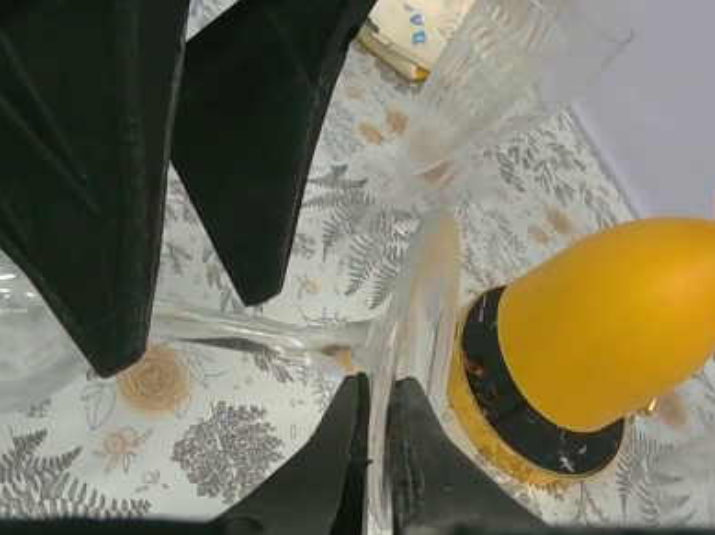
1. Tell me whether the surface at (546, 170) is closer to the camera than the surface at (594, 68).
No
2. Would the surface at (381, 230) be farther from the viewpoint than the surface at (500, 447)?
Yes
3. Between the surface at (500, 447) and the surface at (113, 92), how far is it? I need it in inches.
The actual distance between the surface at (113, 92) and the surface at (500, 447) is close to 15.5 inches.
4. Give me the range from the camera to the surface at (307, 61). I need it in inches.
Measured from the camera, the surface at (307, 61) is 7.6 inches away.
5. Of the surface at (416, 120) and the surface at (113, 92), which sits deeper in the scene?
Between the surface at (416, 120) and the surface at (113, 92), the greater distance from the camera belongs to the surface at (416, 120).
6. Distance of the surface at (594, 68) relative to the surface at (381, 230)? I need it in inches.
Straight-line distance, the surface at (381, 230) to the surface at (594, 68): 7.6 inches.
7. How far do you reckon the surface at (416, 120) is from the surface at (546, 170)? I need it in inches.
The estimated distance from the surface at (546, 170) to the surface at (416, 120) is 11.7 inches.
